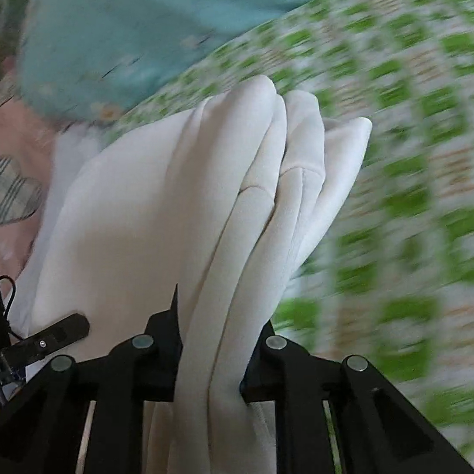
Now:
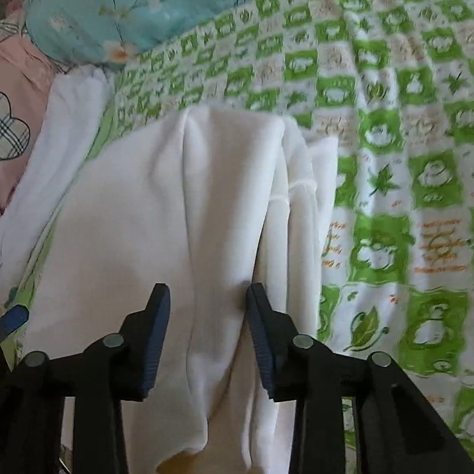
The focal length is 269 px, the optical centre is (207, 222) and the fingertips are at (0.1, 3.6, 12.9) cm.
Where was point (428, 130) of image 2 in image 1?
[361, 201]
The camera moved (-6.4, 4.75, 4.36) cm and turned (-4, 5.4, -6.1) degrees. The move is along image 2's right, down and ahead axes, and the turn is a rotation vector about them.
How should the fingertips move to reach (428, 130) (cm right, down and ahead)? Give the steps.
Match in image 1: (361, 201)
Lens distortion: too large to triangulate
Estimated depth ~ 13.9 cm
Right of the camera ~ 16.3 cm
Down from the camera ~ -6.8 cm
Offset = (right, down, depth) - fingertips = (16.3, -6.8, 13.9) - (0.1, 3.6, 12.9) = (16.2, -10.4, 1.0) cm
Between the fingers? no
